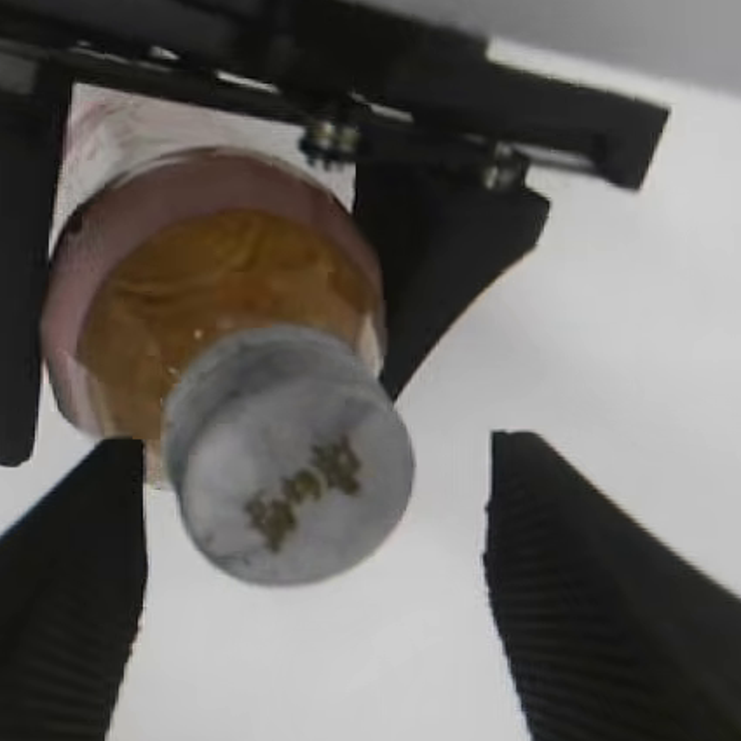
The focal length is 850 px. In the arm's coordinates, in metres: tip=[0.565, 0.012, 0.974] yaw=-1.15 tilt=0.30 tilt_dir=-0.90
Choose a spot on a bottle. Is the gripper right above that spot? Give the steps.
Bottle: at (208, 285)
Going straight down, the gripper lands at: (150, 206)
Gap right in the image: about -0.013 m, after correcting for the viewing angle (in raw pixels, the point is right of the landing spot)
Gap up in the image: about 0.029 m, after correcting for the viewing angle (in raw pixels, the point is below the landing spot)
Image right, in the arm's axes = (cos(yaw), sin(yaw)) = (cos(-1.15), sin(-1.15)) = (0.408, -0.913)
Image up, in the arm's axes = (-sin(yaw), cos(yaw)) = (0.913, 0.408)
Move = gap right * image right + gap up * image up = -0.013 * (0.408, -0.913) + 0.029 * (0.913, 0.408) = (0.021, 0.024) m
Target = tip + move = (0.565, 0.012) + (0.021, 0.024) = (0.586, 0.036) m
Length of the move = sqrt(0.021^2 + 0.024^2) = 0.032 m
Lined up (within 0.02 m)? 0.032 >= 0.02, so no
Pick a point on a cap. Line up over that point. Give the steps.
Cap: at (288, 462)
Going straight down, the gripper lands at: (150, 206)
Gap right in the image: about -0.011 m, after correcting for the viewing angle (in raw pixels, the point is right of the landing spot)
Gap up in the image: about 0.019 m, after correcting for the viewing angle (in raw pixels, the point is below the landing spot)
Image right, in the arm's axes = (cos(yaw), sin(yaw)) = (cos(-1.15), sin(-1.15)) = (0.408, -0.913)
Image up, in the arm's axes = (-sin(yaw), cos(yaw)) = (0.913, 0.408)
Move = gap right * image right + gap up * image up = -0.011 * (0.408, -0.913) + 0.019 * (0.913, 0.408) = (0.013, 0.018) m
Target = tip + move = (0.565, 0.012) + (0.013, 0.018) = (0.578, 0.030) m
Length of the move = sqrt(0.013^2 + 0.018^2) = 0.022 m
Already lined up (within 0.02 m)? 0.022 >= 0.02, so no
